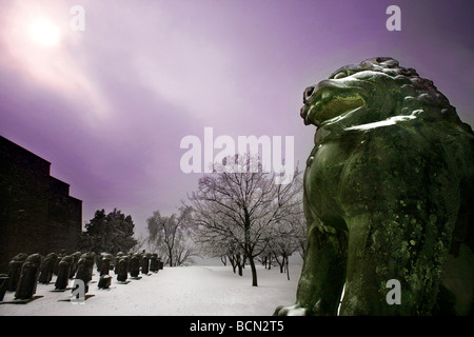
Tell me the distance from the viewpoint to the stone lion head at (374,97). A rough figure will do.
192 centimetres.
